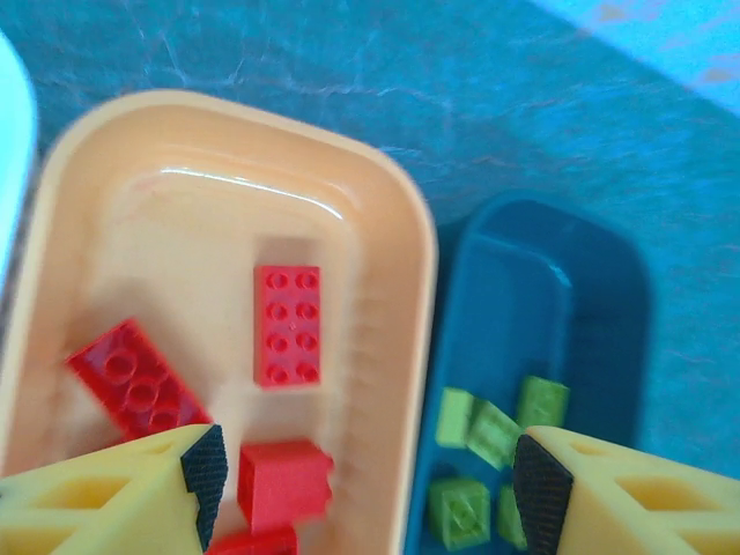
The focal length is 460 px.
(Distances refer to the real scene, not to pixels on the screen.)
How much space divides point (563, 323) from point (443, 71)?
8.00 inches

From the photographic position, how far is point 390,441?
22.5 cm

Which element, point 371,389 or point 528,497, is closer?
point 528,497

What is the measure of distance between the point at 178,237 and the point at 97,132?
0.07 m

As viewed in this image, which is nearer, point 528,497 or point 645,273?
point 528,497

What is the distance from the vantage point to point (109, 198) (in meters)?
0.22

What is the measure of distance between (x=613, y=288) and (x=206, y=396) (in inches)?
10.70

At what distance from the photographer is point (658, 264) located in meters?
0.41

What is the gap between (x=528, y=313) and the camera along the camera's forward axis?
0.33 meters

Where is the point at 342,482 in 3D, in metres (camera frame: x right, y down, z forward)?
(-0.012, 0.113, 0.252)

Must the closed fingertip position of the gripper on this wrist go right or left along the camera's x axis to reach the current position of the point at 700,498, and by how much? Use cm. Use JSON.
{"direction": "right", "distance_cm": 4.6}

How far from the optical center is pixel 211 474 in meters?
0.09

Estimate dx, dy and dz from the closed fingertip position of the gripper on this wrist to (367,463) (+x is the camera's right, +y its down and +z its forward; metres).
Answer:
(0.000, 0.062, 0.144)

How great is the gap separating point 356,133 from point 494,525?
0.28 meters

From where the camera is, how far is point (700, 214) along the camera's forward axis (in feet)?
1.42

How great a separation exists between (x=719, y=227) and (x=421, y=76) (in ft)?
1.17

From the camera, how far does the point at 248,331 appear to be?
9.66 inches

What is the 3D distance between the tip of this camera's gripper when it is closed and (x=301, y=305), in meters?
0.15

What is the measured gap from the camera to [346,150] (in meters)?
0.21

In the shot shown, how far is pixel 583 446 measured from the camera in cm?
7.9

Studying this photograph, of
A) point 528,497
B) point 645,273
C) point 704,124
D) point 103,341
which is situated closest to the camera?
point 528,497

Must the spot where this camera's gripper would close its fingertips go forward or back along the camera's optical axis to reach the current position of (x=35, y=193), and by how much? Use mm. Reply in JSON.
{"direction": "forward", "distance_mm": 63}

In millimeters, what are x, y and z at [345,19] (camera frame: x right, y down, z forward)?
(-12, -160, 279)

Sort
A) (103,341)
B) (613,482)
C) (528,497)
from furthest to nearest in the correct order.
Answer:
(103,341) > (528,497) > (613,482)

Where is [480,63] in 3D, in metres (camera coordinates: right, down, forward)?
(0.083, -0.154, 0.324)

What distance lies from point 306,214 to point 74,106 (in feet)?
0.41

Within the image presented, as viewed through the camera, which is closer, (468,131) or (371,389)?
(371,389)
